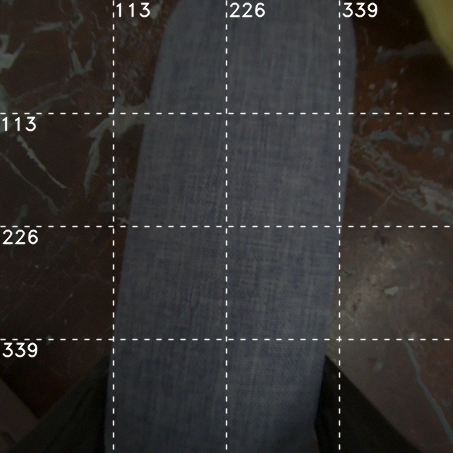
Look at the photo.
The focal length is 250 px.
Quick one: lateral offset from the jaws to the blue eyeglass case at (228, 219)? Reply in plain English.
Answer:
Just about 0.004 m to the right.
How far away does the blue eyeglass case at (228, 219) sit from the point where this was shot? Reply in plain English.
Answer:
Its depth is about 0.065 m.
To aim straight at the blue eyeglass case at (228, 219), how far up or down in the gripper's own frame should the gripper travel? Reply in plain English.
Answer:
Target offset 0.060 m up.
